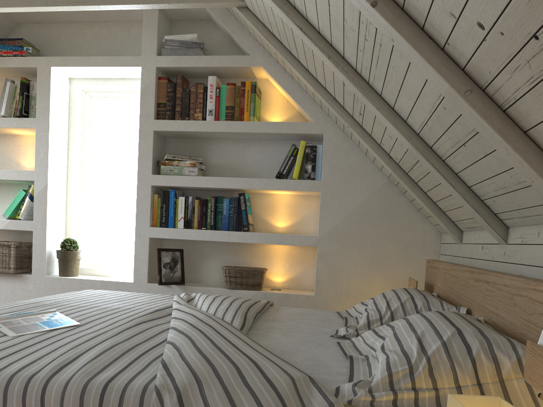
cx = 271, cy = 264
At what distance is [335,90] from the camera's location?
2.07 meters

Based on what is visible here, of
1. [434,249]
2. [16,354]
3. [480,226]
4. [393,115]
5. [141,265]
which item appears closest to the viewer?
[16,354]

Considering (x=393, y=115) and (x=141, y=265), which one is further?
(x=141, y=265)

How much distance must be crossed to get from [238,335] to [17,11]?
7.39ft

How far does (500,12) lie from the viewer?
2.44 feet

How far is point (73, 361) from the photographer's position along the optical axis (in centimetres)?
109

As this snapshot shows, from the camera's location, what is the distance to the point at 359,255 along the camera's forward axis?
2692mm

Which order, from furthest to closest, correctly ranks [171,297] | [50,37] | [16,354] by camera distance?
[50,37] → [171,297] → [16,354]

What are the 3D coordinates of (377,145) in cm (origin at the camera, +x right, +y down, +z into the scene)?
(49, -56, 218)

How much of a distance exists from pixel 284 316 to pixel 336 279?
81 cm

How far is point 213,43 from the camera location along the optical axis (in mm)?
2971

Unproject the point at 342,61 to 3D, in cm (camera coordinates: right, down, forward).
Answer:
(25, -70, 160)

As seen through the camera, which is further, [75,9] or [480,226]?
[75,9]

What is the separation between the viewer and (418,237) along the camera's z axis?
2.64 m

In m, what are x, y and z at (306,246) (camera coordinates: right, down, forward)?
(0.22, -0.11, 2.94)

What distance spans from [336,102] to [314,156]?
551 mm

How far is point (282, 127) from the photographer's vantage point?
8.95 feet

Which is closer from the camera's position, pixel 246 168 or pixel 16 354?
pixel 16 354

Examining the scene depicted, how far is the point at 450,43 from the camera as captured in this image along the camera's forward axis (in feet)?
3.09

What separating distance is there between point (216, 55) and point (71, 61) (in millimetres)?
931

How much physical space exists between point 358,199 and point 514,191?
143cm

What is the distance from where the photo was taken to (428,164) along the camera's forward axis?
1590 millimetres

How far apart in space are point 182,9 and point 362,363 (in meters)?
2.53
